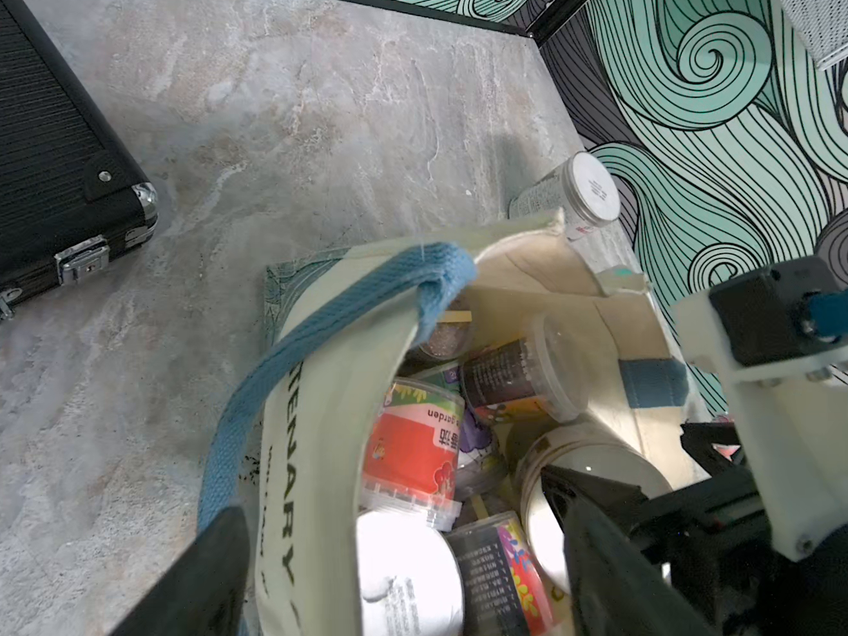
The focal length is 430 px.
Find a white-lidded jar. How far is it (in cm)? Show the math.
Location: (579, 187)
Edge pixels: (546, 176), (587, 233)
Apparent size = sqrt((587 - 546)^2 + (233 - 176)^2) = 70 px
True size ≈ 8.0 cm
Distance = focal length * true size / apparent size = 430 * 8.0 / 70 = 49.1 cm
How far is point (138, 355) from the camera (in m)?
0.29
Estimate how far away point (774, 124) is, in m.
0.59
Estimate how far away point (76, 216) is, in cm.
24.5
